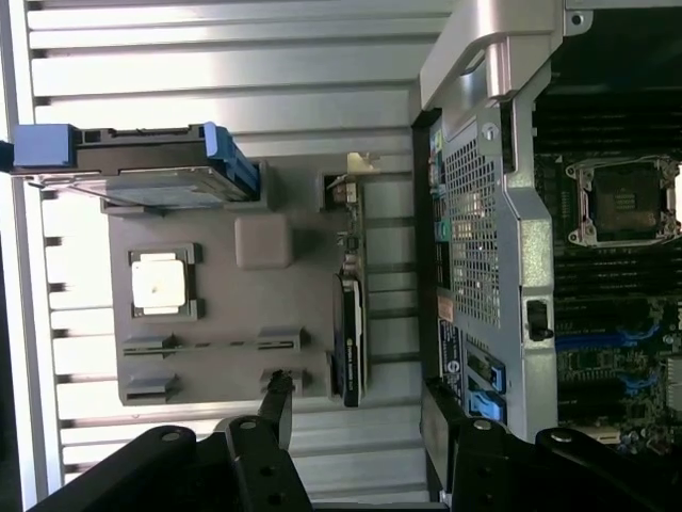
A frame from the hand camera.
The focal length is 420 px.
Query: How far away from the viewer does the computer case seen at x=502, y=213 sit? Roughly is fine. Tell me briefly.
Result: It's roughly 22 centimetres from the lens.
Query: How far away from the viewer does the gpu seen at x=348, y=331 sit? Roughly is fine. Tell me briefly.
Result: It's roughly 29 centimetres from the lens.
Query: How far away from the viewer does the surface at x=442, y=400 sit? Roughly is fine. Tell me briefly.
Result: It's roughly 13 centimetres from the lens.
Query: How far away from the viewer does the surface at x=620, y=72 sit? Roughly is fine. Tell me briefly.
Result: It's roughly 31 centimetres from the lens.
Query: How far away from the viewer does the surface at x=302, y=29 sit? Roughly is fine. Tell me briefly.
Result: It's roughly 36 centimetres from the lens.
